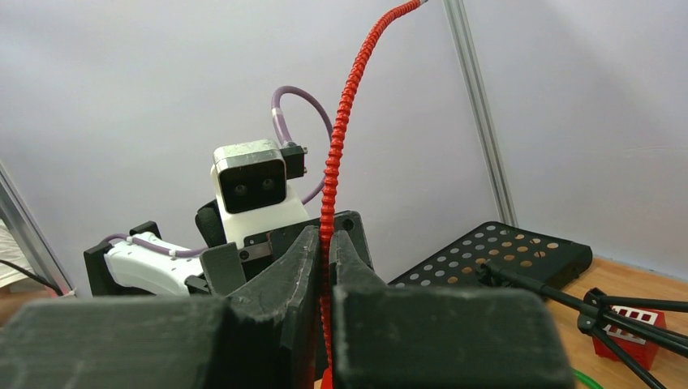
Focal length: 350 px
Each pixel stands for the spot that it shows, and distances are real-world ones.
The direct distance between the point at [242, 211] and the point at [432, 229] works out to 30.0 inches.
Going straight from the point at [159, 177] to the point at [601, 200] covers 35.7 inches.
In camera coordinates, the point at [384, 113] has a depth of 33.3 inches.
